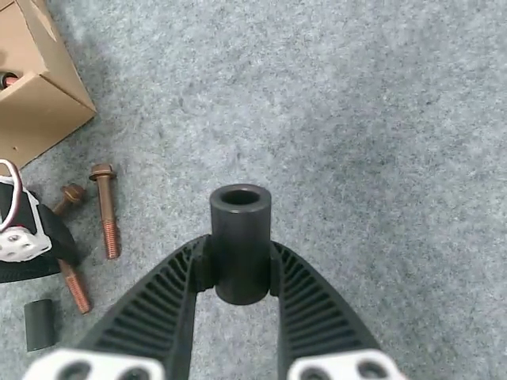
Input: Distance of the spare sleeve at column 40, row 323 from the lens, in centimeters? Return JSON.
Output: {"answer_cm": 26.1}
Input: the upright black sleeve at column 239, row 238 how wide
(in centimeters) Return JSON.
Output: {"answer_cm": 1.9}
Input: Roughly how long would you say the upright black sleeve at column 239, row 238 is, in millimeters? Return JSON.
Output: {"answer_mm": 43}
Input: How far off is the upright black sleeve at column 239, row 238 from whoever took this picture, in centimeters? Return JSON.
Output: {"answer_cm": 11.5}
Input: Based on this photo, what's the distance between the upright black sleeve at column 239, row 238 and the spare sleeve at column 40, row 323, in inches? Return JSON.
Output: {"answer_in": 8.9}
